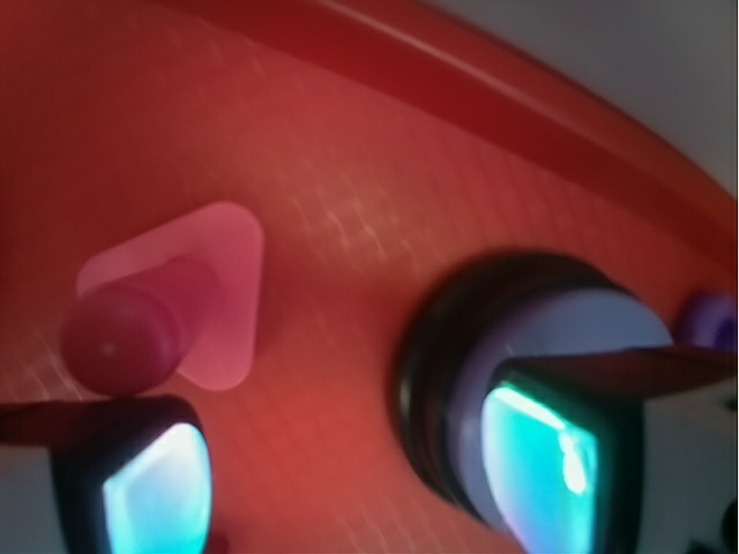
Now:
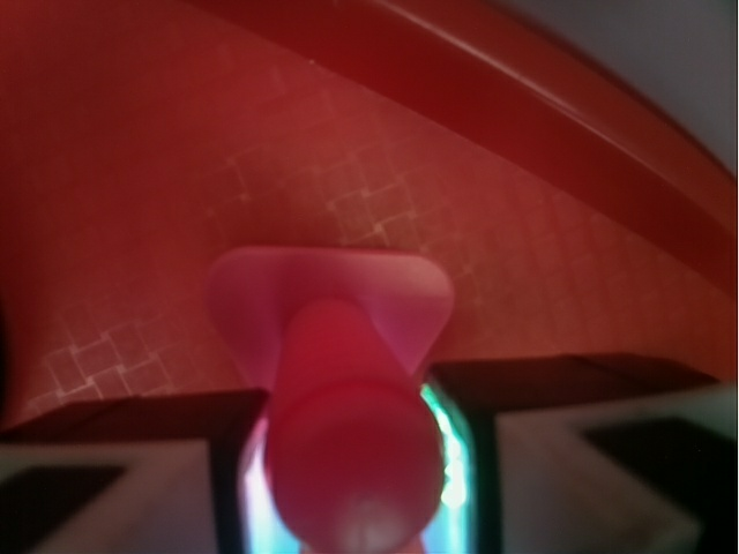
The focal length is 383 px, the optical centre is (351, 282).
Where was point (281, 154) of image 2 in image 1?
[187, 92]
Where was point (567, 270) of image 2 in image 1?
[426, 169]
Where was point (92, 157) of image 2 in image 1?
[46, 107]
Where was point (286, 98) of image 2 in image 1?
[188, 50]
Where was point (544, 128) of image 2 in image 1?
[382, 54]
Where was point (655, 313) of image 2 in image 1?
[510, 201]
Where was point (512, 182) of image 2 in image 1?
[371, 102]
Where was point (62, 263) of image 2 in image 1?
[28, 190]
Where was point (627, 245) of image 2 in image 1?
[476, 147]
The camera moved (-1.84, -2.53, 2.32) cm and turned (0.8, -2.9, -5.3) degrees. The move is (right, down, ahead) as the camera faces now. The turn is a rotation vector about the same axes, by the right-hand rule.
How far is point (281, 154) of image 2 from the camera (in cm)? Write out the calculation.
Match in image 1: (187, 92)
Lens distortion: too large to triangulate
Depth: about 7.2 cm
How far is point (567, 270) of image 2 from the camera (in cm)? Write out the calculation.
Match in image 1: (426, 169)
Lens distortion: small
Corrected for the turn = (426, 169) rotated by (-0.8, 2.9, 5.3) degrees = (456, 182)
Disparity in x = 456 - 567 = -111 px
Pixels from centre = 456 - 351 = 105 px
Depth = (focal length * move right - pixels from centre * move ahead) / disparity = (383 * (-1.84) - 105 * 2.32) / (-111) = (-704.72 - 243.6) / (-111) = -948.32 / (-111) = 8.5 cm
